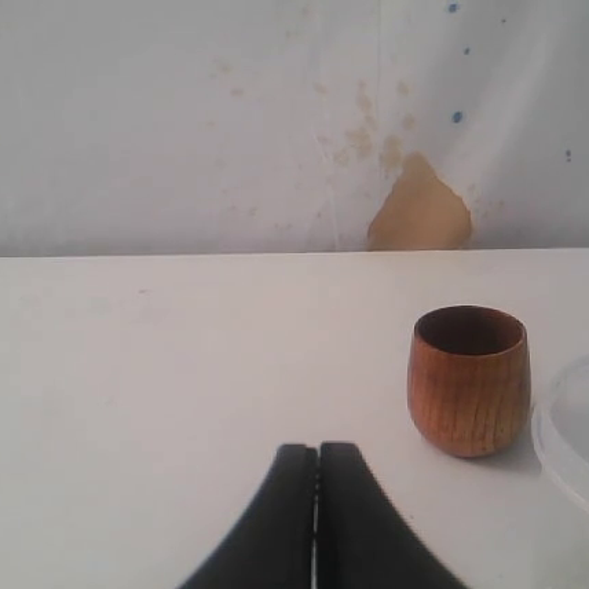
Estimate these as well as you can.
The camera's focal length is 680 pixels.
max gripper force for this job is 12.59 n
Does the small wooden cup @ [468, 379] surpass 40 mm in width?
Yes.
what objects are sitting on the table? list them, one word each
cup, container
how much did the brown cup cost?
i can't tell its price from a photo.
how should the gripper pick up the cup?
open the jaws wide enough, close gently around its sides and keep it upright.
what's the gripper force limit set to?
12.59 n
